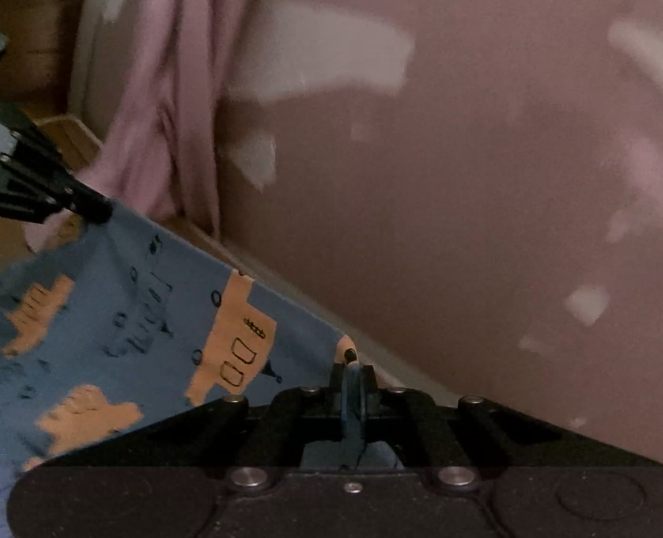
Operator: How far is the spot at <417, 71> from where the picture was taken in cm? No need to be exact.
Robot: roughly 25 cm
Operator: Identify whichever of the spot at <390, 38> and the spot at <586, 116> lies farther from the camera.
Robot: the spot at <390, 38>
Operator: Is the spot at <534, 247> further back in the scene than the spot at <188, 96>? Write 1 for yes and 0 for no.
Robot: 0
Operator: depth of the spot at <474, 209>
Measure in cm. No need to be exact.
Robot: roughly 25 cm
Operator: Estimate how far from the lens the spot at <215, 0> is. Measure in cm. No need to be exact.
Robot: roughly 29 cm
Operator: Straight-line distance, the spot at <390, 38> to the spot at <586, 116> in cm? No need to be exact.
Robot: roughly 17 cm
